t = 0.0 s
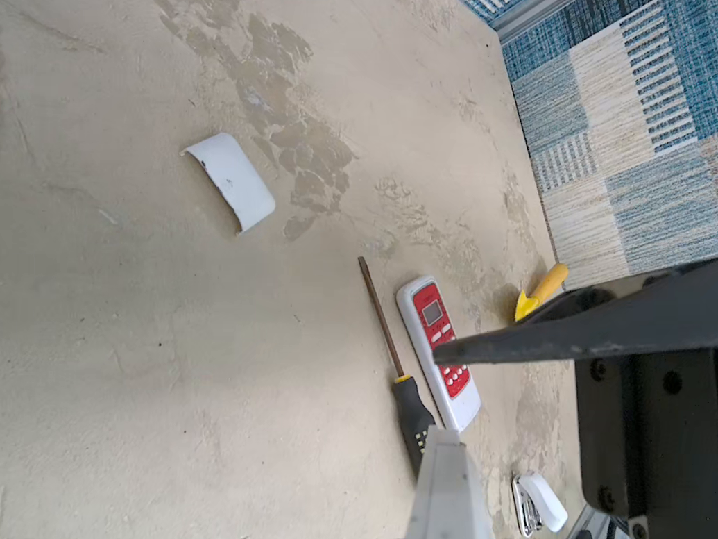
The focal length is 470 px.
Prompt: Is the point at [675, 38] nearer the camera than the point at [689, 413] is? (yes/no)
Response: no

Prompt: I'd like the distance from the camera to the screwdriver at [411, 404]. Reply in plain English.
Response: The depth is 0.366 m.

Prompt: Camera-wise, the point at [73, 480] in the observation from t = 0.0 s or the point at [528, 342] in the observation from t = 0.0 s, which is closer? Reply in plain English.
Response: That would be the point at [528, 342] in the observation from t = 0.0 s.

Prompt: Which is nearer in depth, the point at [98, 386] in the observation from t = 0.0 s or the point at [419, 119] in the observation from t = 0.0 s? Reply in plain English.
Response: The point at [98, 386] in the observation from t = 0.0 s, by the look of it.

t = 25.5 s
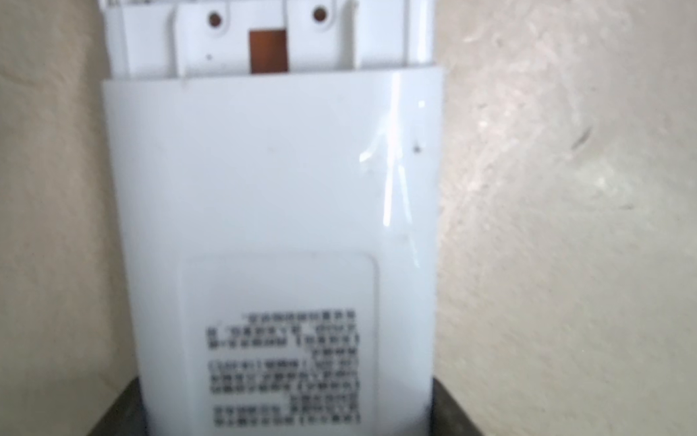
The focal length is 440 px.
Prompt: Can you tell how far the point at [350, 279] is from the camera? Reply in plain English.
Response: Around 0.074 m.

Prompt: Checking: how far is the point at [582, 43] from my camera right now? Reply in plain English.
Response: 0.085 m or so.

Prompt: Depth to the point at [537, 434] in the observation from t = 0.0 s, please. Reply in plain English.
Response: Somewhere near 0.532 m.

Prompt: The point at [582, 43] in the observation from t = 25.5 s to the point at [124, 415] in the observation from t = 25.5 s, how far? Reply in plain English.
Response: Looks like 0.106 m.

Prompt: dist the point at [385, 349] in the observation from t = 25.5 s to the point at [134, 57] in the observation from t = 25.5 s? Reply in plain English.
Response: ~0.060 m

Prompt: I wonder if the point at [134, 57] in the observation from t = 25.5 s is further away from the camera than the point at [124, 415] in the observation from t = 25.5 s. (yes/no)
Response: no

